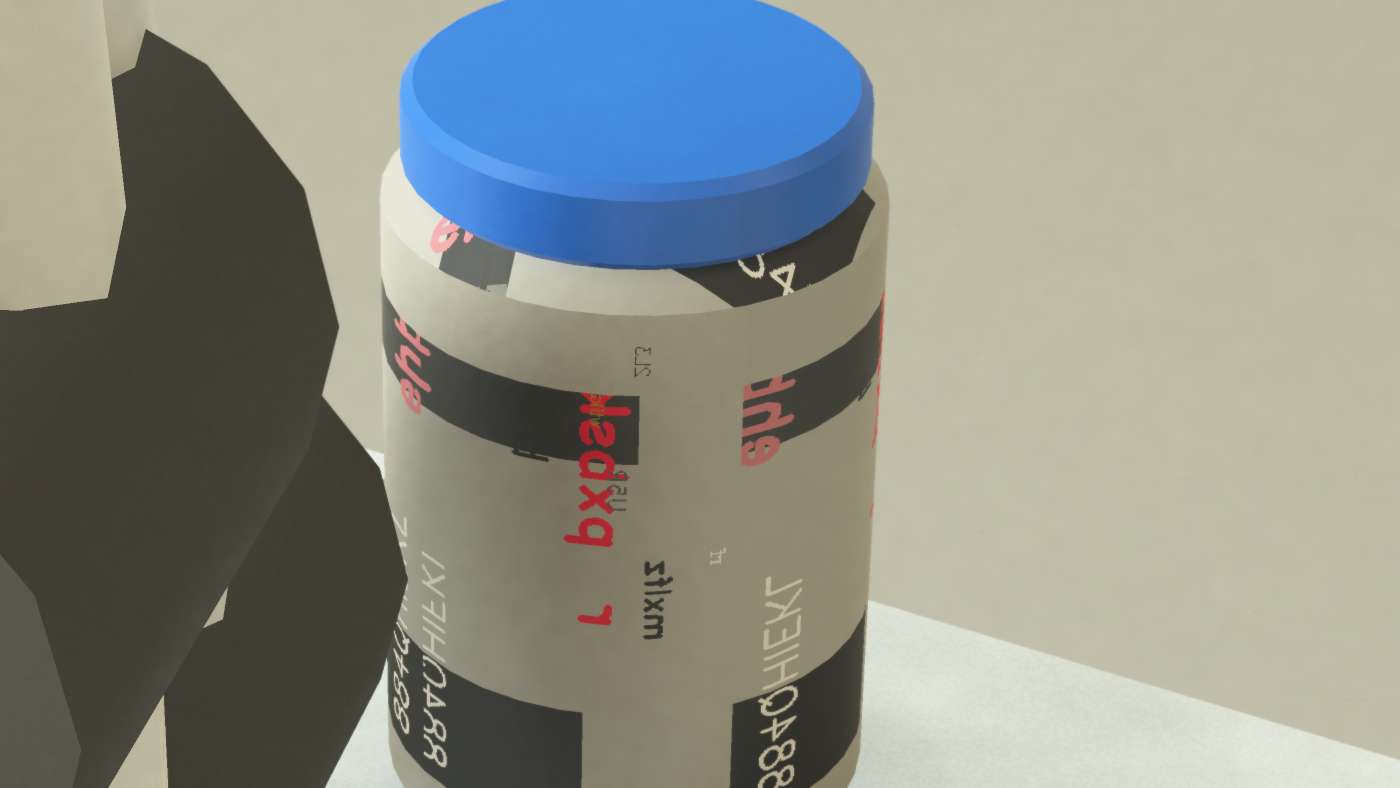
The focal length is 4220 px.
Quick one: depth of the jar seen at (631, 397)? 25.7 inches
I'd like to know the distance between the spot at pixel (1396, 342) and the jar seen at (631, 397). 78.6 inches
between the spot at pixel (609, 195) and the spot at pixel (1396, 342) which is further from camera the spot at pixel (1396, 342)
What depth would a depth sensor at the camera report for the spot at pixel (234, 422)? 19.3 inches
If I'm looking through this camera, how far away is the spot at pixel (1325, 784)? 29.0 inches
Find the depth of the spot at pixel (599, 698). 26.8 inches
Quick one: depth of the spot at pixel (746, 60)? 26.6 inches
